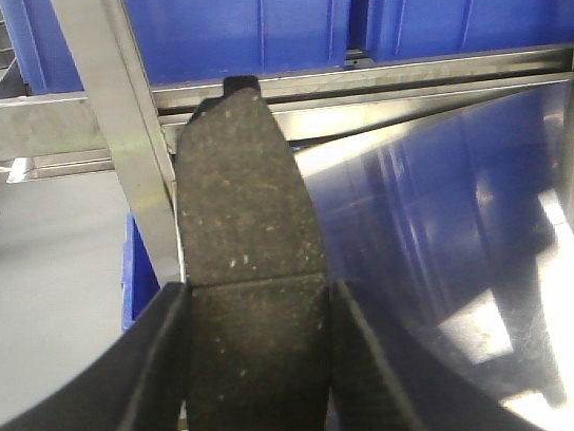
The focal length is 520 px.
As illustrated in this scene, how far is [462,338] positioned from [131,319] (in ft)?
2.144

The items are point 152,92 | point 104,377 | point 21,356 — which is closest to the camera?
point 104,377

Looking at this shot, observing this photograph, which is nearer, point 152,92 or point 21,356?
point 152,92

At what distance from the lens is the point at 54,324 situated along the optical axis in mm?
1627

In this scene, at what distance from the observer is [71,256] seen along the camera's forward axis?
6.257 feet

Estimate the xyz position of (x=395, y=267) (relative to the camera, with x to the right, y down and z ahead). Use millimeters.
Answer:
(89, 43, 438)

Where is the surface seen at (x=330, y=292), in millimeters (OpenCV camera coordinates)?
(10, 17, 117)

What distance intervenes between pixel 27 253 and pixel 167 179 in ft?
5.231

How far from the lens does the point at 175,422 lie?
10.5cm

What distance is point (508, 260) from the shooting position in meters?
0.426

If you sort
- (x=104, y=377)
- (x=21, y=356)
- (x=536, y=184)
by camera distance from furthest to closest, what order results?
(x=21, y=356), (x=536, y=184), (x=104, y=377)

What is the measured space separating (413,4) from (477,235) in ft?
1.209

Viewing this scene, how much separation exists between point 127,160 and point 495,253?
396 mm

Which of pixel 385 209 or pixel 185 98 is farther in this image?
pixel 185 98

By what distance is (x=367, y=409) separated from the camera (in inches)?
3.56

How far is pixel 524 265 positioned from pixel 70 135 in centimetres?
49.9

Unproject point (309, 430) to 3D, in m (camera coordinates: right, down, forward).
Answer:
(0.005, 0.049, 0.122)

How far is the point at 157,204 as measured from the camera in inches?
24.78

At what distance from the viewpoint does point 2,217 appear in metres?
2.178

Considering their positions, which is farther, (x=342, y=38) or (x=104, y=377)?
(x=342, y=38)

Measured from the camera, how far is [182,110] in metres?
0.631

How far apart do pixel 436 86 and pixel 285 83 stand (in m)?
0.210

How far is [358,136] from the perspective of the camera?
2.122 ft
